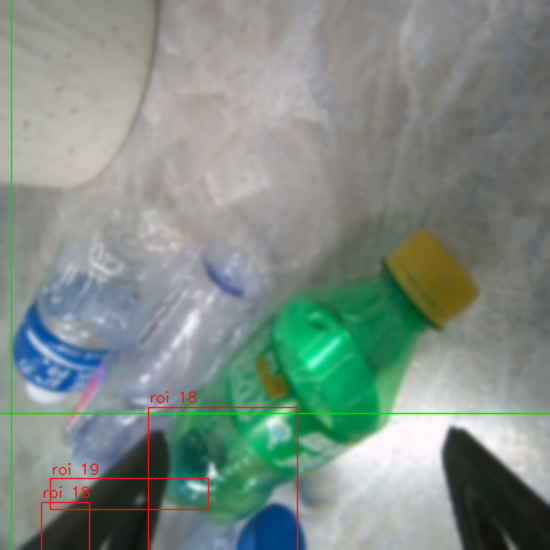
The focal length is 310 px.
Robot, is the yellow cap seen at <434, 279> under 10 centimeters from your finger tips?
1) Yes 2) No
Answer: 1
